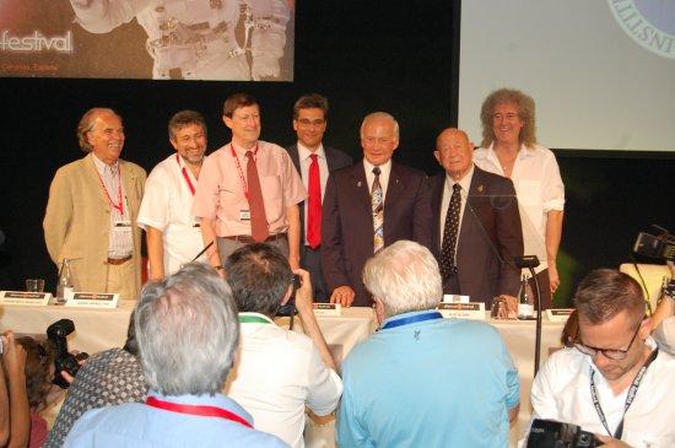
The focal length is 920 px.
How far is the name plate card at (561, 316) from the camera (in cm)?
377.8
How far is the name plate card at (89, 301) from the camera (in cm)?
395.3
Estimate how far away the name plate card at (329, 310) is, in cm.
384.8
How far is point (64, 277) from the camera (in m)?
4.180
